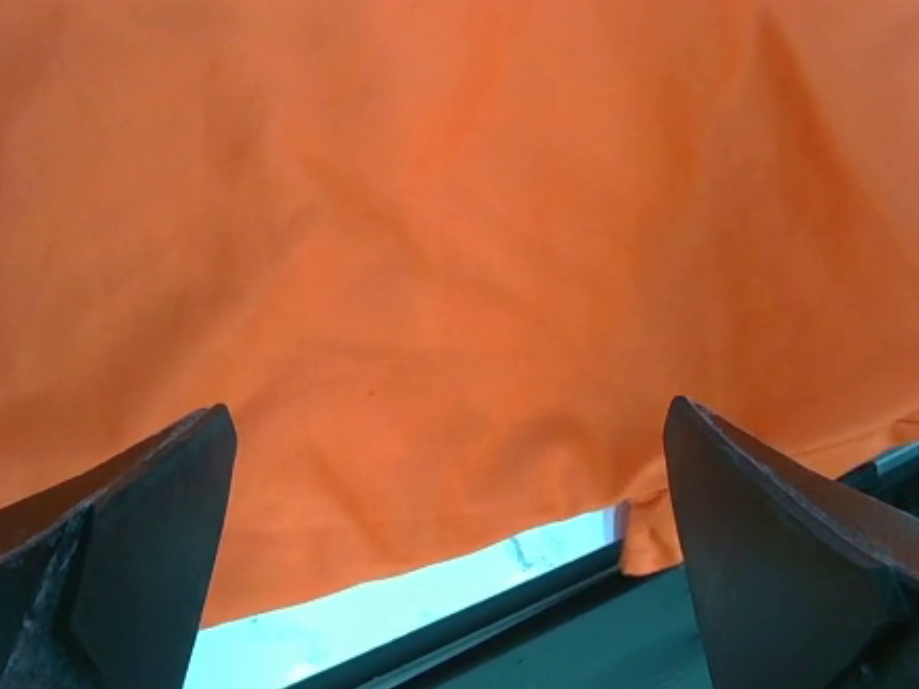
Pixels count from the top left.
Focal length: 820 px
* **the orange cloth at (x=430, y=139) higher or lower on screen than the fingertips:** higher
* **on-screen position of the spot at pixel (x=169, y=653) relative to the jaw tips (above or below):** below
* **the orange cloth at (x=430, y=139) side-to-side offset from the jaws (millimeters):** 7 left
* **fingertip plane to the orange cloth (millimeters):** 170
